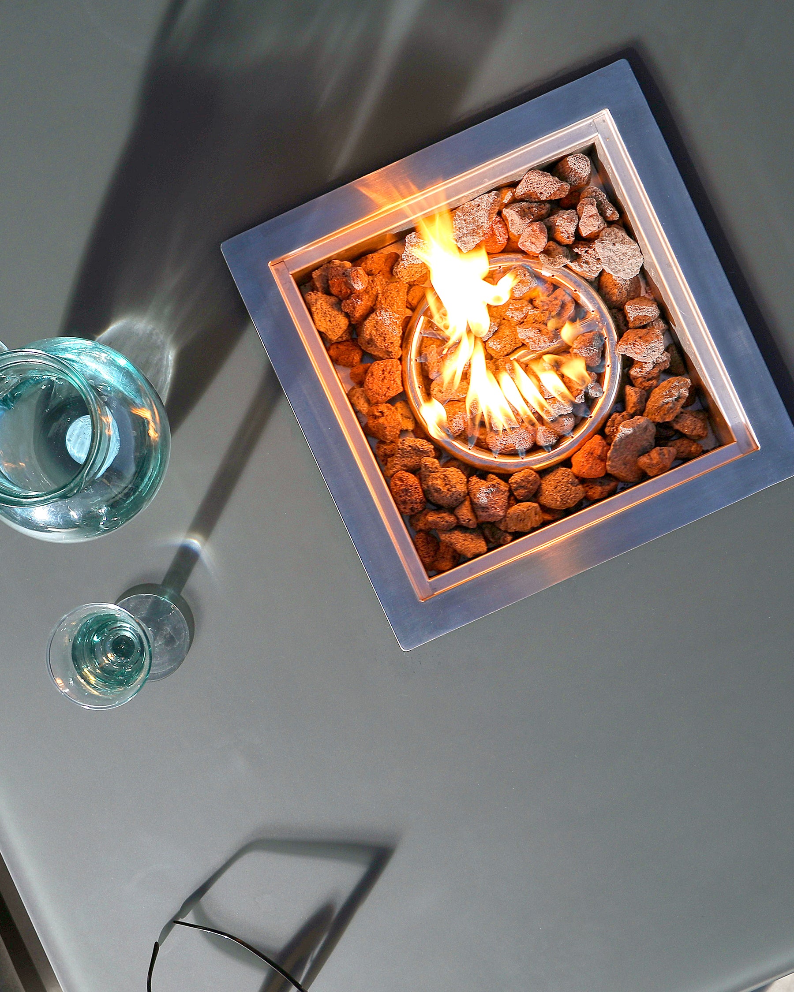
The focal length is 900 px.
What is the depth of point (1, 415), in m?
0.592
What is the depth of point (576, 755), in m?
0.731
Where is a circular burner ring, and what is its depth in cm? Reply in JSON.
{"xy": [580, 429], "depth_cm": 70.7}
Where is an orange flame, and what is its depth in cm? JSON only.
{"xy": [467, 347], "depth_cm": 70.5}
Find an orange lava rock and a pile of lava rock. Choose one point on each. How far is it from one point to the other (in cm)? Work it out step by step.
Orange lava rock: at (630, 449), depth ≈ 69.0 cm
Pile of lava rock: at (521, 496), depth ≈ 70.4 cm
Offset across the image ≈ 9.0 cm
Depth offset = 70.4 - 69.0 = 1.4 cm
Distance = √(offset across the image² + depth offset²) = √(9.0² + 1.4²) = 9.1 cm
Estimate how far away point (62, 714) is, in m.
0.741
